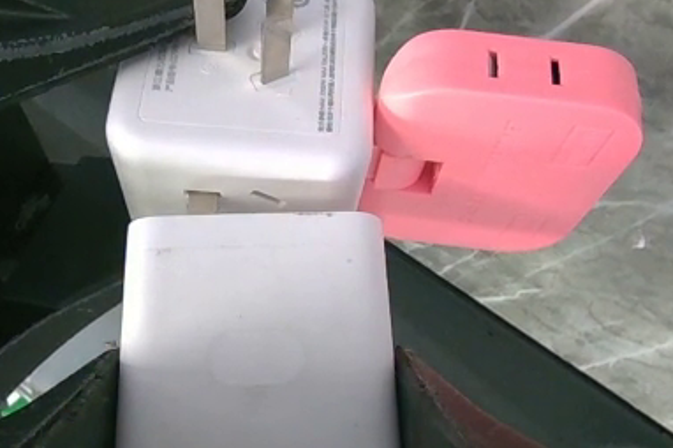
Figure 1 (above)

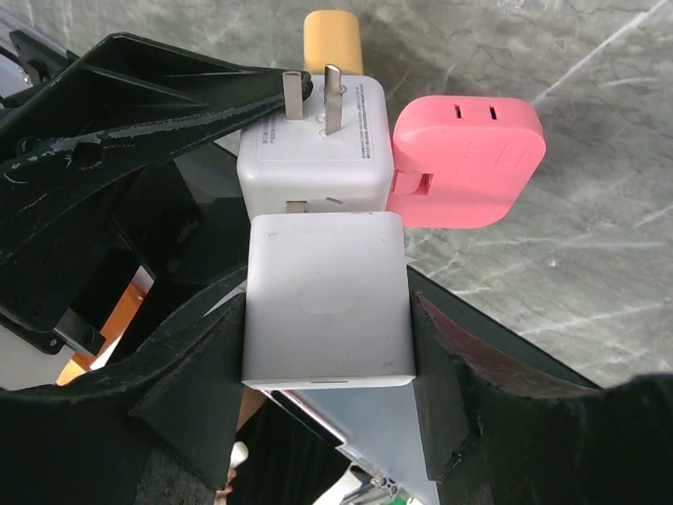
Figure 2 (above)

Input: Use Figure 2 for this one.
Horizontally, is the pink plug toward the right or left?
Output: right
